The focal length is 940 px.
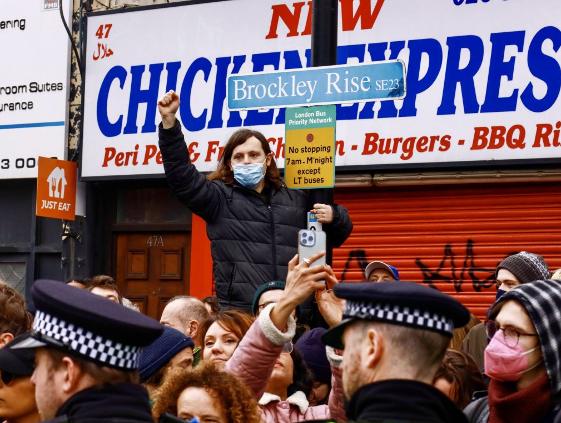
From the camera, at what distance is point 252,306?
6.45 metres

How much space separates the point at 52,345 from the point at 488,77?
7.66 metres

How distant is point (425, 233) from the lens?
1006cm

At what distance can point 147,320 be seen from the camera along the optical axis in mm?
2682

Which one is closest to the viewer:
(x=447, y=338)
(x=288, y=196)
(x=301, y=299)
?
(x=447, y=338)

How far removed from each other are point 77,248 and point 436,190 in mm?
4597

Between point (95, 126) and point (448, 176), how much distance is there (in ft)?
14.4

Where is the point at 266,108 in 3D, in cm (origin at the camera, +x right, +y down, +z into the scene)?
(-8, -60, 549)

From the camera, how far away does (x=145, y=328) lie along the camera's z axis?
2612 mm

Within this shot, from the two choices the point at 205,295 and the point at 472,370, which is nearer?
the point at 472,370

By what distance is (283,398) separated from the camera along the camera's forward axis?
484cm

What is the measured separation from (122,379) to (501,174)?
7462 mm

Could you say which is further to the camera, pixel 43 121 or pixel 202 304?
pixel 43 121

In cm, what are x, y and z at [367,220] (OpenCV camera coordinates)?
(96, 10, 1037)

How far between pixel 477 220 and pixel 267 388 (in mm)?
5532

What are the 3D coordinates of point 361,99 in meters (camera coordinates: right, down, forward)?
(0.44, -0.62, 5.20)

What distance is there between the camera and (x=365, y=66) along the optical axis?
525 cm

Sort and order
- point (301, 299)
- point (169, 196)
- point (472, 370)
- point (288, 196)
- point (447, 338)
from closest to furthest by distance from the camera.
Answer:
point (447, 338), point (301, 299), point (472, 370), point (288, 196), point (169, 196)

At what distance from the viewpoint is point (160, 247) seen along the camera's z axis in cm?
1153

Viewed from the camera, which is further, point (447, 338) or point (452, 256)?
point (452, 256)

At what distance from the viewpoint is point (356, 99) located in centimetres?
523

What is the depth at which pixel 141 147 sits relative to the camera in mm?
11159

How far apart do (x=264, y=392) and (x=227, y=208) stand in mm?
1801
